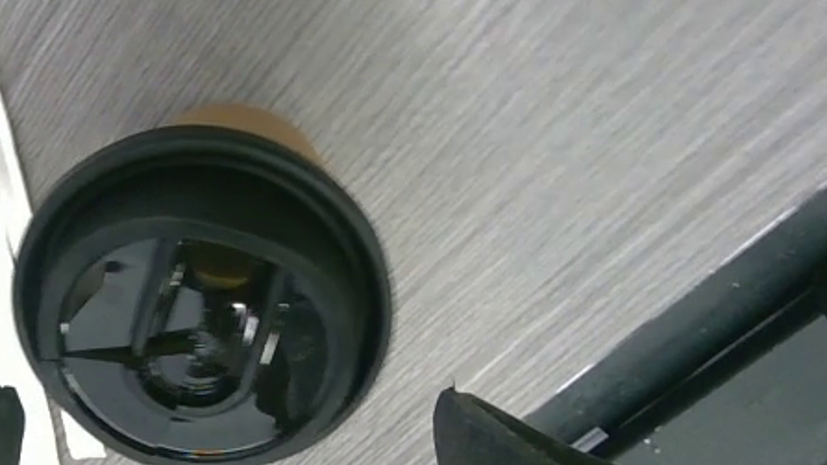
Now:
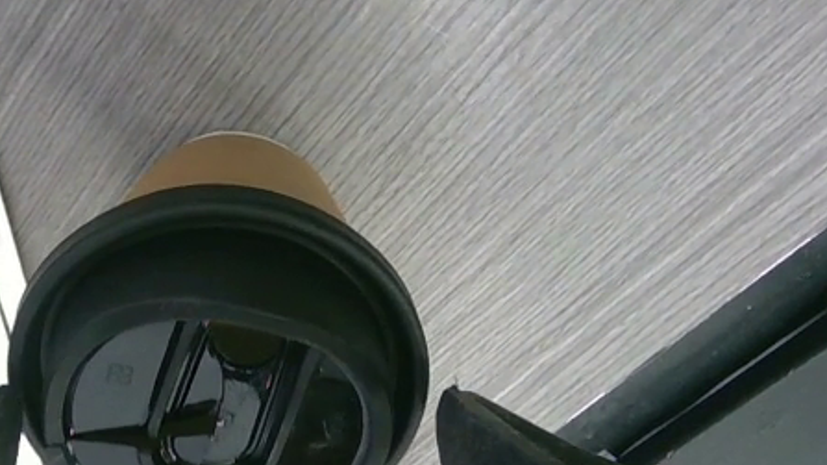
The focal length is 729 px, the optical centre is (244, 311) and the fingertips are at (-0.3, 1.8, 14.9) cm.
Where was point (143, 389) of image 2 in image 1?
[129, 309]
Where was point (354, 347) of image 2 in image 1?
[318, 267]
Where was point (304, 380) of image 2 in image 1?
[274, 300]
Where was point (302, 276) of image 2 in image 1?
[272, 203]
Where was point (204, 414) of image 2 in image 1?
[185, 337]
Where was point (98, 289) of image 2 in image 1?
[93, 213]
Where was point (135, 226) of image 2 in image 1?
[127, 159]
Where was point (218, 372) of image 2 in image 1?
[197, 301]
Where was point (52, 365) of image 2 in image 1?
[50, 281]
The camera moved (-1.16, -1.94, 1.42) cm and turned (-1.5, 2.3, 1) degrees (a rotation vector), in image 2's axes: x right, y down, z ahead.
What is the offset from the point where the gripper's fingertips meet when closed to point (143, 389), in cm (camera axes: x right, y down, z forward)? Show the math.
In image 1: (129, 309)
Lens distortion: small
Without the rotation = (129, 309) rotated by (1.5, -2.3, -1) degrees = (99, 292)
Disparity in y = 292 - 389 = -97 px
Pixels from centre = 292 - 311 = -19 px
Depth = (focal length · move down - pixels from centre · move ahead) / disparity = (729 · (-1.94) - (-19) · 1.42) / (-97) = (-1414.26 - (-26.98)) / (-97) = -1387.28 / (-97) = 14.3 cm
Right of the camera = (x - centre x) · depth / focal length = (143 - 244) · 14.3 / 729 = -2.0 cm
Down from the camera = (y - centre y) · depth / focal length = (389 - 311) · 14.3 / 729 = 1.5 cm
From the fingertips = (right, down, depth) - fingertips = (-2.0, 1.5, 14.3) - (-0.3, 1.8, 14.9) = (-1.7, -0.3, -0.6) cm
Is that point where the fingertips would close? yes
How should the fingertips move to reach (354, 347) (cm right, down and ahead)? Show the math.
In image 1: (318, 267)
Lens distortion: small
Without the rotation = (318, 267) rotated by (1.5, -2.3, -1) degrees = (288, 247)
Disparity in y = 247 - 347 = -100 px
Pixels from centre = 247 - 311 = -64 px
Depth = (focal length · move down - pixels from centre · move ahead) / disparity = (729 · (-1.94) - (-64) · 1.42) / (-100) = (-1414.26 - (-90.88)) / (-100) = -1323.38 / (-100) = 13.2 cm
Right of the camera = (x - centre x) · depth / focal length = (354 - 244) · 13.2 / 729 = 2.0 cm
Down from the camera = (y - centre y) · depth / focal length = (347 - 311) · 13.2 / 729 = 0.7 cm
From the fingertips = (right, down, depth) - fingertips = (2.0, 0.7, 13.2) - (-0.3, 1.8, 14.9) = (2.3, -1.1, -1.7) cm
Is that point where the fingertips would close? no
